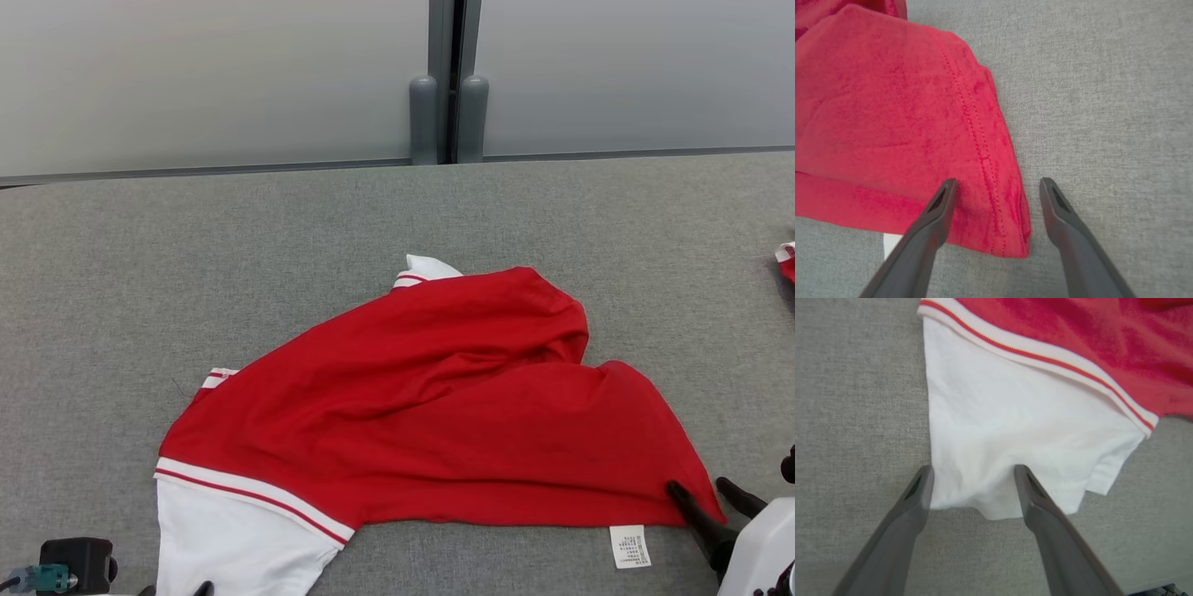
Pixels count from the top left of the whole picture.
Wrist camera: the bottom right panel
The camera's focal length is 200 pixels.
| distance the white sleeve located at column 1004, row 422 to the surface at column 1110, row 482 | 9 cm. |
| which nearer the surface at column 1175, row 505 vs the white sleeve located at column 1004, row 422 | The white sleeve located at column 1004, row 422. |
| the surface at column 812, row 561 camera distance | 9 cm. |
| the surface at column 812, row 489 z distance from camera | 9 cm. |
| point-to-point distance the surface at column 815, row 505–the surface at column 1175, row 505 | 25 cm. |
